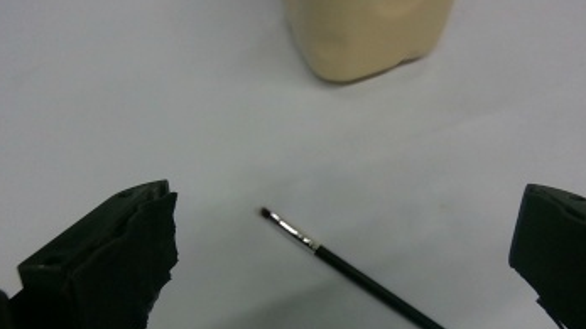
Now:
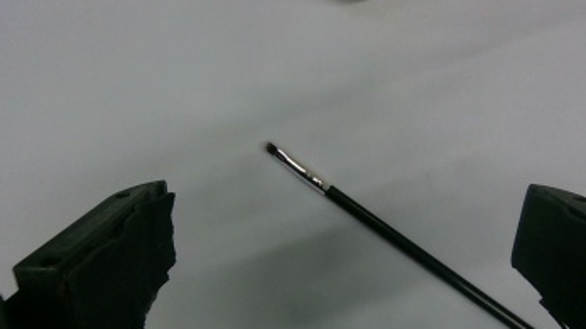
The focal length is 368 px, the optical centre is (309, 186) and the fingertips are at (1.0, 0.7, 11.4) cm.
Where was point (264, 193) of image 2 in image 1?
[258, 253]
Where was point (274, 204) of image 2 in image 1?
[268, 264]
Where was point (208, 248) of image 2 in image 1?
[206, 305]
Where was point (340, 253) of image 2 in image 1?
[331, 308]
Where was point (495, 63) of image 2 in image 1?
[465, 134]
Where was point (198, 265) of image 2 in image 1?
[196, 320]
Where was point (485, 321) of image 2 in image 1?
out of view
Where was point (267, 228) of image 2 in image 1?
[261, 286]
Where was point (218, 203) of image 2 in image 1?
[215, 262]
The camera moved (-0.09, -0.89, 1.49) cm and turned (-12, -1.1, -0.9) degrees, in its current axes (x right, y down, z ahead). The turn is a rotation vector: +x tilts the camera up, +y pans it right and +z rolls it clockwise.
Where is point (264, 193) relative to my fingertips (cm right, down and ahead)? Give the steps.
Same point in image 1: (258, 253)
Lens distortion: small
With the camera's turn undone = (258, 253) rotated by (12, 1.1, 0.9) degrees = (266, 174)
Parallax in y = 174 − 193 = -19 px
Pixels from centre = 174 − 186 = -12 px
Depth = (focal length × move down − pixels from centre × move ahead) ÷ parallax = (368 × (-0.89) − (-12) × 1.49) ÷ (-19) = (-327.52 − (-17.88)) ÷ (-19) = -309.64 ÷ (-19) = 16.3 cm
Right of the camera = (x − centre x) × depth ÷ focal length = (264 − 309) × 16.3 ÷ 368 = -2.0 cm
Down from the camera = (y − centre y) × depth ÷ focal length = (193 − 186) × 16.3 ÷ 368 = 0.3 cm
Offset = (right, down, depth) − fingertips = (-2.0, 0.3, 16.3) − (1.0, 0.7, 11.4) = (-3.0, -0.4, 4.9) cm
Would the fingertips close on that exact spot? no
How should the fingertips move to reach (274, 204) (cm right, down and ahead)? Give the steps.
Same point in image 1: (268, 264)
Lens distortion: small
With the camera's turn undone = (268, 264) rotated by (12, 1.1, 0.9) degrees = (275, 185)
Parallax in y = 185 − 204 = -19 px
Pixels from centre = 185 − 186 = -1 px
Depth = (focal length × move down − pixels from centre × move ahead) ÷ parallax = (368 × (-0.89) − (-1) × 1.49) ÷ (-19) = (-327.52 − (-1.49)) ÷ (-19) = -326.03 ÷ (-19) = 17.2 cm
Right of the camera = (x − centre x) × depth ÷ focal length = (274 − 309) × 17.2 ÷ 368 = -1.6 cm
Down from the camera = (y − centre y) × depth ÷ focal length = (204 − 186) × 17.2 ÷ 368 = 0.8 cm
Offset = (right, down, depth) − fingertips = (-1.6, 0.8, 17.2) − (1.0, 0.7, 11.4) = (-2.6, 0.1, 5.8) cm
Would the fingertips close on that exact spot? no
